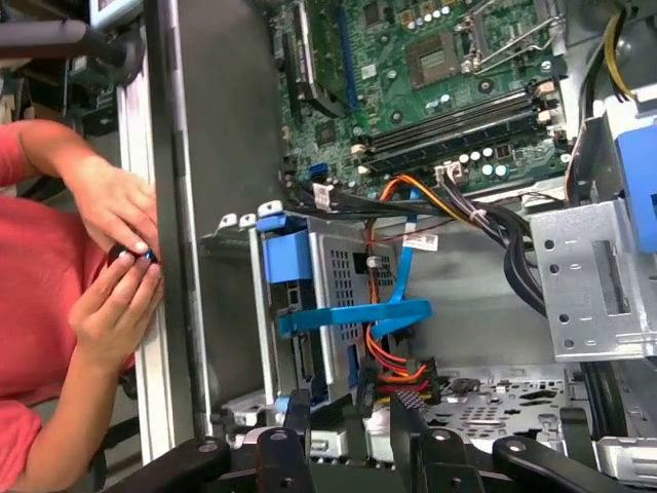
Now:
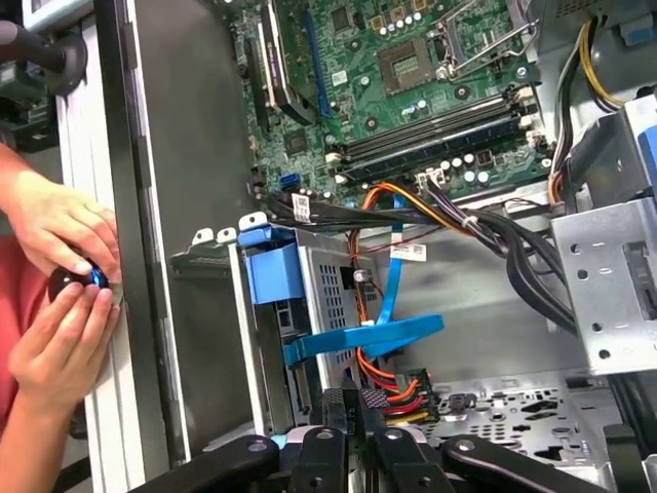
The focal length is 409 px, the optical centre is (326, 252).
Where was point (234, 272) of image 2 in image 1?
[253, 253]
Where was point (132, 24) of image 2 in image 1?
[175, 29]
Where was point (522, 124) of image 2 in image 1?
[540, 119]
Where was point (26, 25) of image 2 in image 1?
[92, 22]
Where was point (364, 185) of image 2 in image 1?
[386, 176]
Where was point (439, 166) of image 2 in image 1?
[458, 160]
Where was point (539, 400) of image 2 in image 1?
[541, 389]
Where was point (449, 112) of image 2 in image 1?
[471, 106]
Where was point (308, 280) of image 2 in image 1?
[317, 264]
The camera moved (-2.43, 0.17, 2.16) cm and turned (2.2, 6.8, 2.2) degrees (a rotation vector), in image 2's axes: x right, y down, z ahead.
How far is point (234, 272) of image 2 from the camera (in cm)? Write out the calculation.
Match in image 1: (253, 253)
Lens distortion: small
Corrected for the turn = (253, 253) rotated by (-2.2, -6.8, -2.2) degrees = (202, 273)
Shift in x = 202 - 234 = -32 px
Pixels from centre = 202 - 326 = -124 px
Depth = (focal length * move right - pixels from centre * move ahead) / shift = (409 * (-2.43) - (-124) * 2.16) / (-32) = (-993.87 - (-267.84)) / (-32) = -726.03 / (-32) = 22.7 cm
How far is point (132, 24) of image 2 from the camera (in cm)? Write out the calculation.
Match in image 1: (175, 29)
Lens distortion: small
Corrected for the turn = (175, 29) rotated by (-2.2, -6.8, -2.2) degrees = (112, 45)
Shift in y = 45 - 24 = 21 px
Pixels from centre = 45 - 252 = -207 px
Depth = (focal length * move down - pixels from centre * move ahead) / shift = (409 * 0.17 - (-207) * 2.16) / 21 = (69.53 - (-447.12)) / 21 = 516.65 / 21 = 24.6 cm
